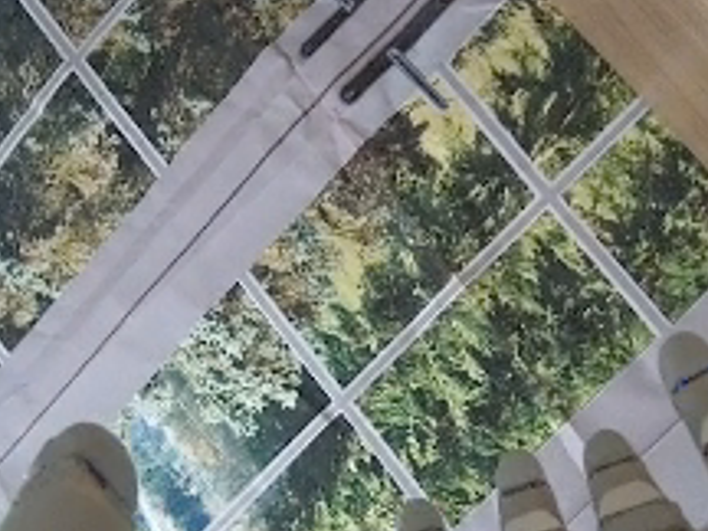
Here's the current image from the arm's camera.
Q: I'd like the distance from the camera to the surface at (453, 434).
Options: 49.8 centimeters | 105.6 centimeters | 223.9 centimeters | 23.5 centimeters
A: 49.8 centimeters
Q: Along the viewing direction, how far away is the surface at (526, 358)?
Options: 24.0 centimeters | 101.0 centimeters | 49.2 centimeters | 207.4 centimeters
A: 49.2 centimeters
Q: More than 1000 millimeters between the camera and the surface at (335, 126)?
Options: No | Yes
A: No
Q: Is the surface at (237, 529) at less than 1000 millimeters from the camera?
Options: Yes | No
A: Yes
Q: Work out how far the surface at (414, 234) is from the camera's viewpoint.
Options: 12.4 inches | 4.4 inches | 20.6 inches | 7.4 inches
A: 20.6 inches
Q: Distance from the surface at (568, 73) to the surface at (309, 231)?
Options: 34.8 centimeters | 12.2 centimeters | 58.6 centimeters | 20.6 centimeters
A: 20.6 centimeters
